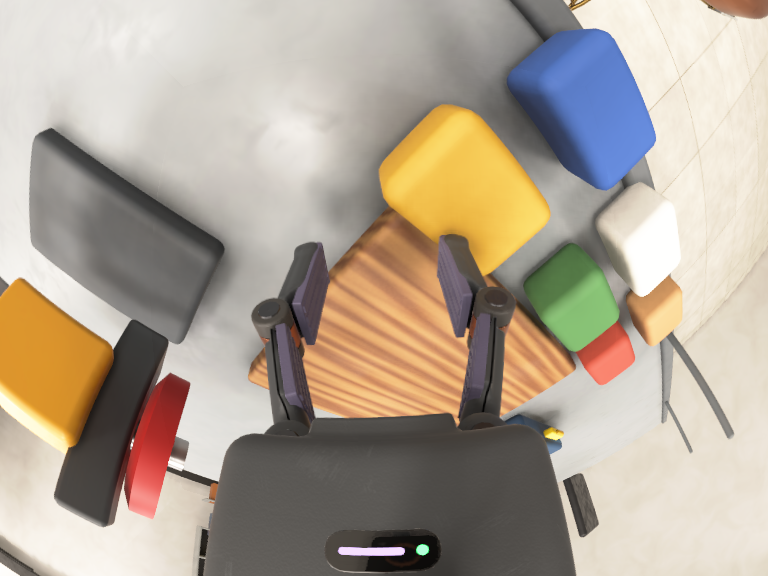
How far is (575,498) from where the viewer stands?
132.1 cm

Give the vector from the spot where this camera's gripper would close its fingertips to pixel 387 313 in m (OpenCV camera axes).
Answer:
(0.003, 0.025, 0.073)

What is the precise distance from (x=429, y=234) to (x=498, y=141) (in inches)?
2.18

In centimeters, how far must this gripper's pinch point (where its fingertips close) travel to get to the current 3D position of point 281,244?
8.9

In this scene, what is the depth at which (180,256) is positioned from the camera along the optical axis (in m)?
0.164

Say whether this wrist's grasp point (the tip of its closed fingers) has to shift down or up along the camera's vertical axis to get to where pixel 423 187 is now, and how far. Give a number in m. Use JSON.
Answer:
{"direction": "up", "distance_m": 0.037}

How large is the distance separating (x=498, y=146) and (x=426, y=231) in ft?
0.173

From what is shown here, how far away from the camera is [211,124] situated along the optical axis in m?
0.134

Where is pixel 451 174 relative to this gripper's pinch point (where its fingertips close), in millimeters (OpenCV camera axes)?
(30, -42, -17)

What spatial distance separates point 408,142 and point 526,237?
78mm

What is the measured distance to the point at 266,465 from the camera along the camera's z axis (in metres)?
0.048

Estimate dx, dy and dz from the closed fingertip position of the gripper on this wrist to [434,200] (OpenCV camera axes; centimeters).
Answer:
(2.3, -3.2, -1.0)

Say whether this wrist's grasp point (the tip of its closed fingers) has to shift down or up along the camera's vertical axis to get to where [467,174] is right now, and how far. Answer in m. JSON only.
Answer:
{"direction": "up", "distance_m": 0.043}

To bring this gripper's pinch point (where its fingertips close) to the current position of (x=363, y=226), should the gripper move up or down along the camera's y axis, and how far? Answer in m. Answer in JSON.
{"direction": "up", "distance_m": 0.033}

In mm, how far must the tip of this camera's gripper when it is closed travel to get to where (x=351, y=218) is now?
63

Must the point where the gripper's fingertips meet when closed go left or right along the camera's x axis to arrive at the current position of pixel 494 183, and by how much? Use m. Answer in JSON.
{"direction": "right", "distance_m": 0.051}

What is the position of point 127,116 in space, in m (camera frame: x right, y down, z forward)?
(-0.163, -0.109, 0.116)

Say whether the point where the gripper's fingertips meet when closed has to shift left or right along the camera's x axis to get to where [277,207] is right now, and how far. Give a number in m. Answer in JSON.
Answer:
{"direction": "left", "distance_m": 0.066}

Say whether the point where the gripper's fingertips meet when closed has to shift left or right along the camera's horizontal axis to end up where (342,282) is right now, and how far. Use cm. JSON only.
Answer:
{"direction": "left", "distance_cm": 2.6}

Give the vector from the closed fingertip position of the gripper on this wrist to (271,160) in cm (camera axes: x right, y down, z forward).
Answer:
(-6.5, -6.7, 1.8)
